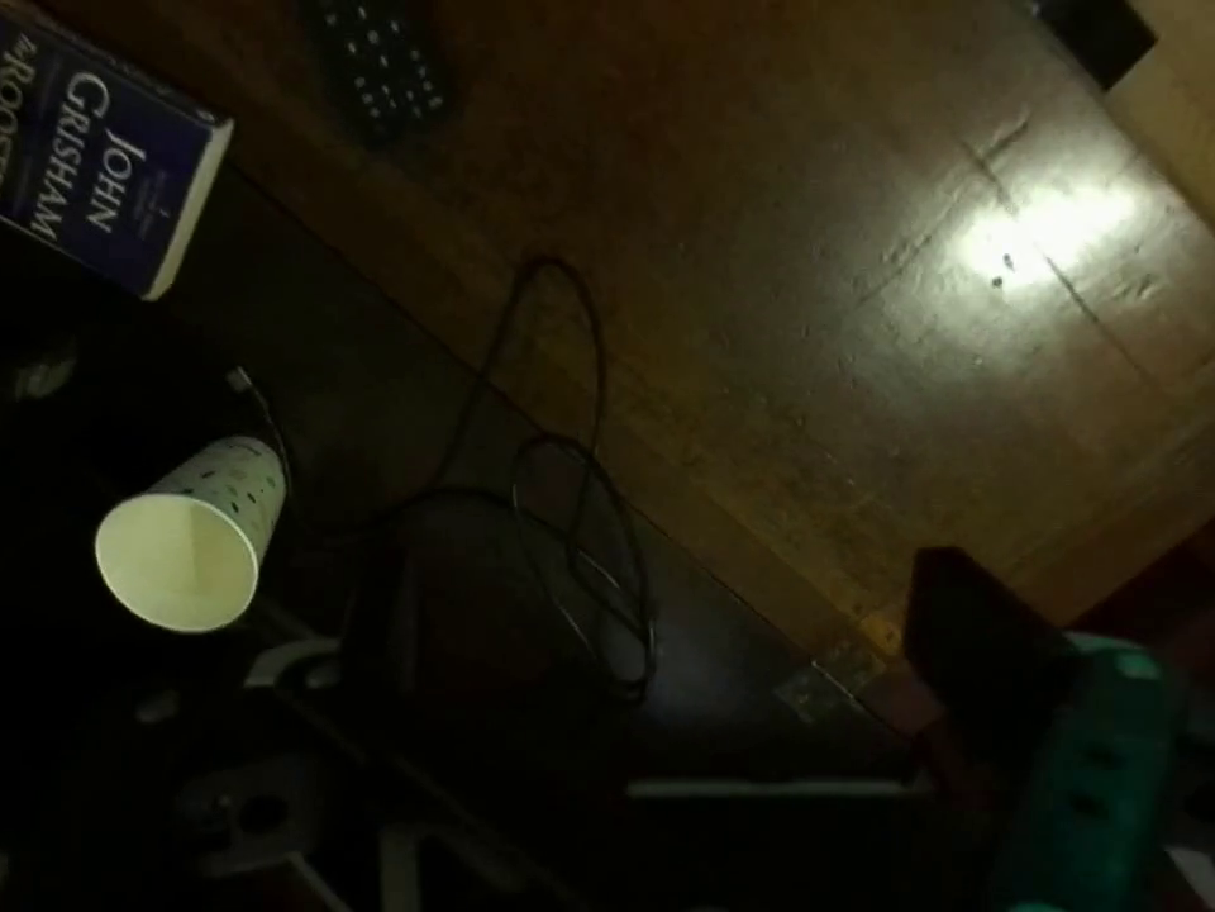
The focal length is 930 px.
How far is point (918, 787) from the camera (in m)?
0.640
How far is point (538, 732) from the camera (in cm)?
67.0
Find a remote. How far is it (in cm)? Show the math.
Location: (381, 61)
Edge pixels: (326, 77), (432, 41)
Span in the image = sqrt((432 - 326)^2 + (77 - 41)^2) = 112 px
Real span ≈ 5.8 cm
Depth = focal length * real span / span in the image = 930 * 5.8 / 112 = 48.2 cm
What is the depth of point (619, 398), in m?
0.564
